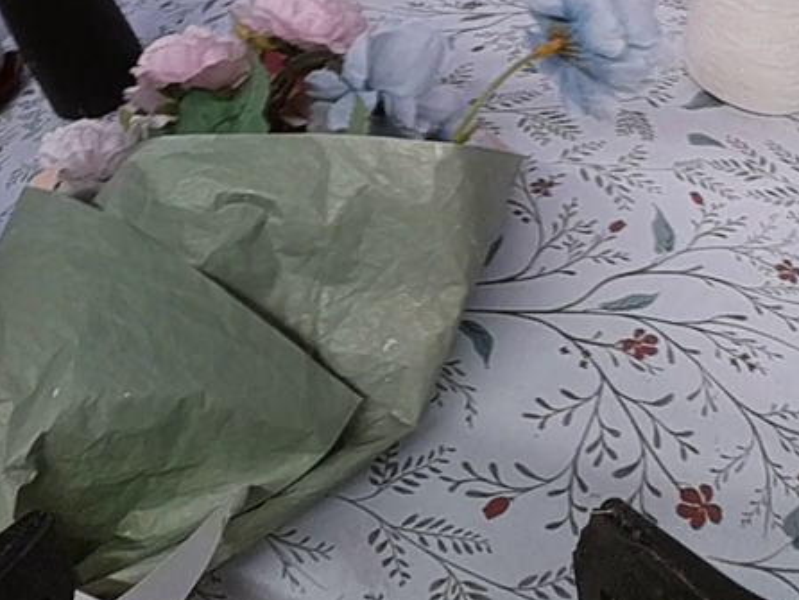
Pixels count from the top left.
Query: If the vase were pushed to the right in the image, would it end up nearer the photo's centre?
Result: yes
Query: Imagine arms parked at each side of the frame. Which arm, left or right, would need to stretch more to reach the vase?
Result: right
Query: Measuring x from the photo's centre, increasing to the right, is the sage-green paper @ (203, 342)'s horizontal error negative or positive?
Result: negative
